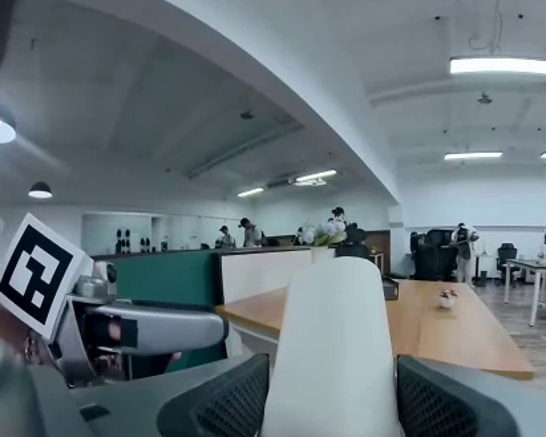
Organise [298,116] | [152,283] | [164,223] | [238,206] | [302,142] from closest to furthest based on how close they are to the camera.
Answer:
[152,283], [298,116], [302,142], [164,223], [238,206]

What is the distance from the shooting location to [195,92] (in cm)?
330.2

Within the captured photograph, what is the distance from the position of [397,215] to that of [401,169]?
135.8 cm

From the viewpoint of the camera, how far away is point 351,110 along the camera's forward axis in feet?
7.865

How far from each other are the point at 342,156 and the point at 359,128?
1.754 ft

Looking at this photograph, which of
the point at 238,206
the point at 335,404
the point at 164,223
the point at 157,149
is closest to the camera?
the point at 335,404

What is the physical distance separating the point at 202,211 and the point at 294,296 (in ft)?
24.621

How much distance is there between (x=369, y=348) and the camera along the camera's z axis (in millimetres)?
69

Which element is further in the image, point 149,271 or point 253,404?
point 149,271

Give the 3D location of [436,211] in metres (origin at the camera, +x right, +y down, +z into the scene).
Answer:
(4.143, -0.351, 4.137)

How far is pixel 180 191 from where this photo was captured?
22.267ft

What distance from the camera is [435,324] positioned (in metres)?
0.417

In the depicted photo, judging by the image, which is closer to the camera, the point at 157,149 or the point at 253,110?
the point at 253,110

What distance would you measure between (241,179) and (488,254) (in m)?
7.637

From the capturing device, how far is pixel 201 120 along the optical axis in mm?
4133

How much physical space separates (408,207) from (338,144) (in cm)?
381.0

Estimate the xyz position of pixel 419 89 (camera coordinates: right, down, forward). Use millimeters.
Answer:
(2110, -2194, 2471)

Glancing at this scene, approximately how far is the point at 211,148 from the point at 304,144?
7.760 feet

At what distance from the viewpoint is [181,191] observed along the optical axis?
6.808 m

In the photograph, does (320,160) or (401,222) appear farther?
(320,160)

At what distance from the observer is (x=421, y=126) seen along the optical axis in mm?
3397

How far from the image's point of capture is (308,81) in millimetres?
1674

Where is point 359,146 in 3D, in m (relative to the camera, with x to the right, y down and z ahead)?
(1.103, -1.007, 2.529)
